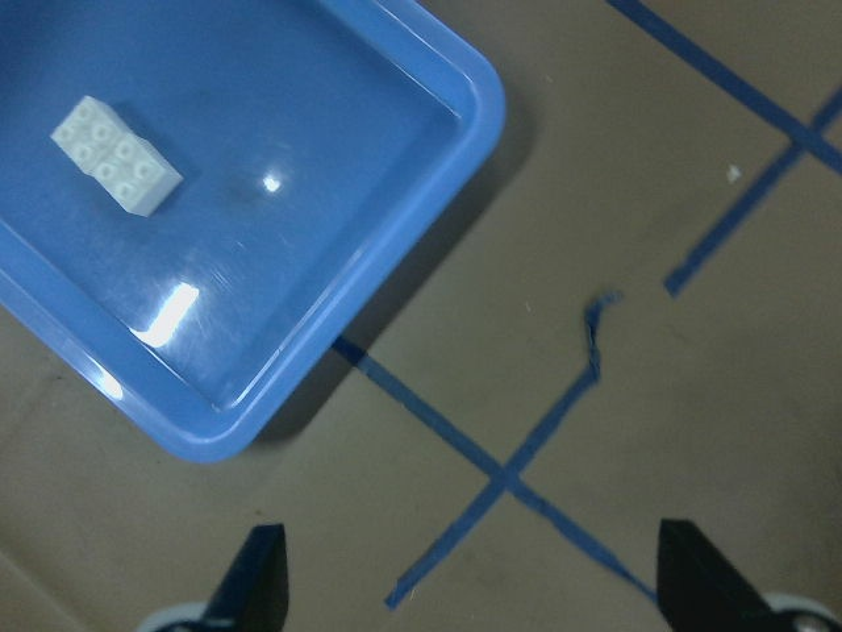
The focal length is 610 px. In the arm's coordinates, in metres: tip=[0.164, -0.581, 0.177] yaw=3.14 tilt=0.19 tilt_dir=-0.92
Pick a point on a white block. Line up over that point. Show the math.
White block: at (95, 138)
Spot straight below the gripper: (484, 431)
Error right in the picture ~ -0.210 m
Error up in the picture ~ 0.168 m
Picture right, in the arm's axes = (cos(yaw), sin(yaw)) = (cos(3.14), sin(3.14)) = (-1.000, 0.002)
Picture up, in the arm's axes = (-sin(yaw), cos(yaw)) = (-0.002, -1.000)
Move = error right * picture right + error up * picture up = -0.210 * (-1.000, 0.002) + 0.168 * (-0.002, -1.000) = (0.210, -0.168) m
Target = tip + move = (0.164, -0.581) + (0.210, -0.168) = (0.374, -0.749) m
Length of the move = sqrt(0.210**2 + (-0.168)**2) = 0.269 m
Lined up before the move (within 0.02 m)? 0.269 >= 0.02, so no
